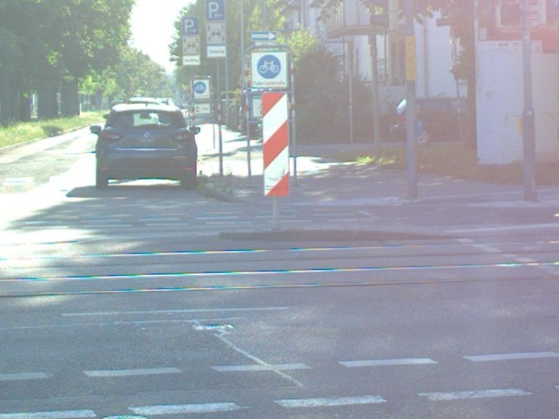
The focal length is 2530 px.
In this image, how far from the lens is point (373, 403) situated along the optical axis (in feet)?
39.9

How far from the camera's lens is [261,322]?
15.7 metres

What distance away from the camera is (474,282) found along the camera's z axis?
59.8 ft

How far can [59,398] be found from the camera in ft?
41.0

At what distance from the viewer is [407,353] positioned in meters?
14.3

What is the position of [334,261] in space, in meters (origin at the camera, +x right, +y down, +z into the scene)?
(0.45, 0.42, 20.77)

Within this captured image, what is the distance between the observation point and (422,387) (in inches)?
497

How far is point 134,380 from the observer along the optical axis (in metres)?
13.1

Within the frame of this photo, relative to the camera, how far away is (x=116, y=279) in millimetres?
19293

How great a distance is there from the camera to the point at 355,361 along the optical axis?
45.7 ft

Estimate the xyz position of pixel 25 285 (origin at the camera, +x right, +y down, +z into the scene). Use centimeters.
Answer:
(-190, 57, 1887)

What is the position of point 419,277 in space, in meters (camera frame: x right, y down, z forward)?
(1.03, 0.50, 18.82)
